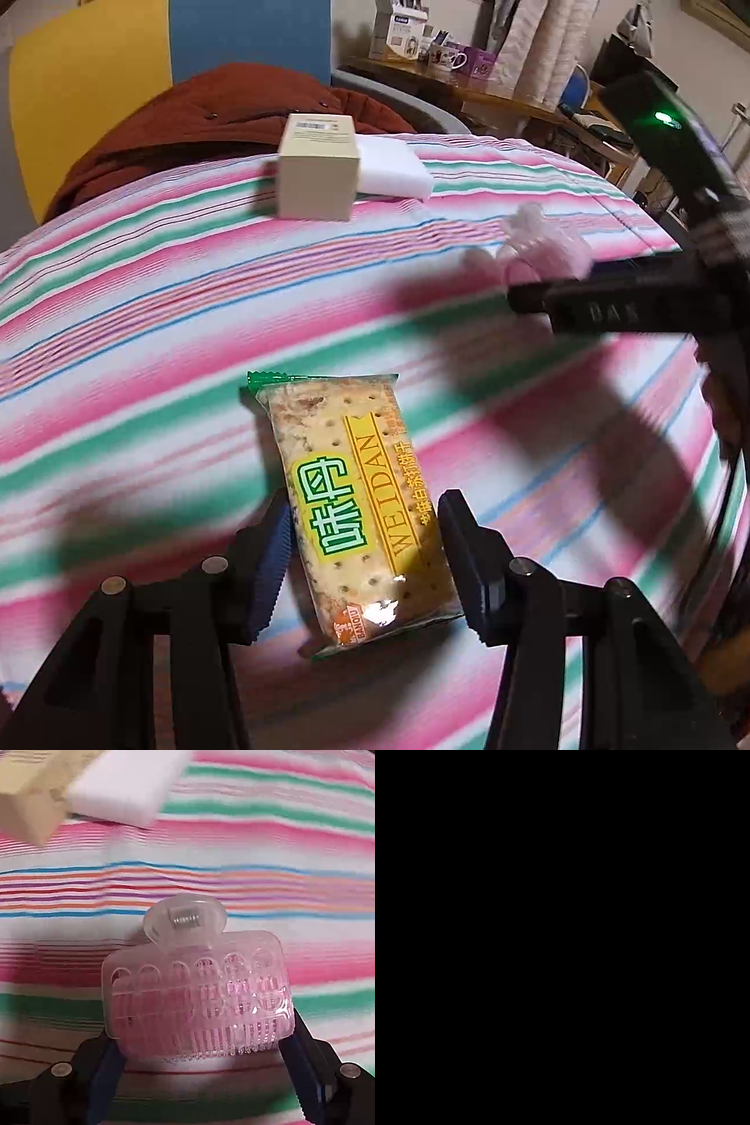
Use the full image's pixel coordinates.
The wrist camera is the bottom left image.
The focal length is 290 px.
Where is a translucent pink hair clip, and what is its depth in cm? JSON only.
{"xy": [199, 996], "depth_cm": 9.0}
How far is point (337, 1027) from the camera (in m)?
0.131
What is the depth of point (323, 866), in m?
0.171
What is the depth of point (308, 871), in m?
0.168
